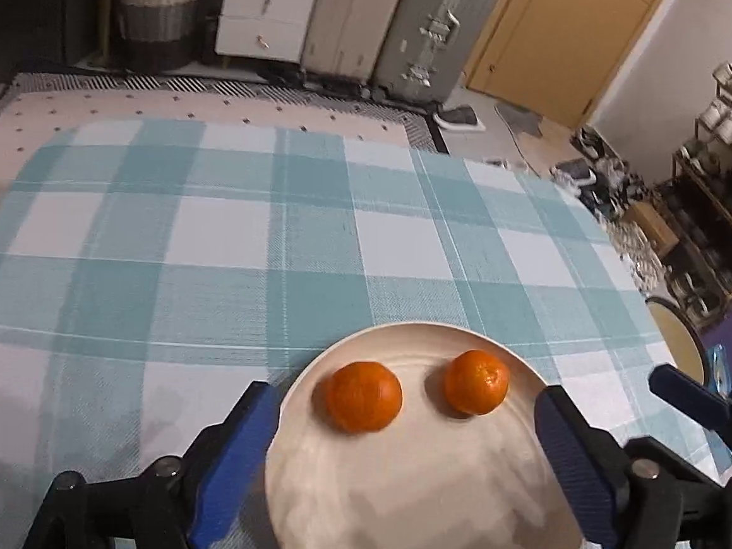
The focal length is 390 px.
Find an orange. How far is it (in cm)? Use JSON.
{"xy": [474, 378], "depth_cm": 23.8}
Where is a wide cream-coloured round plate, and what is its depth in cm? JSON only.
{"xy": [432, 529], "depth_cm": 19.7}
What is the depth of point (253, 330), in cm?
24.2
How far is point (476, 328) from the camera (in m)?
0.31
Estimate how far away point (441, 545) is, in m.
0.19
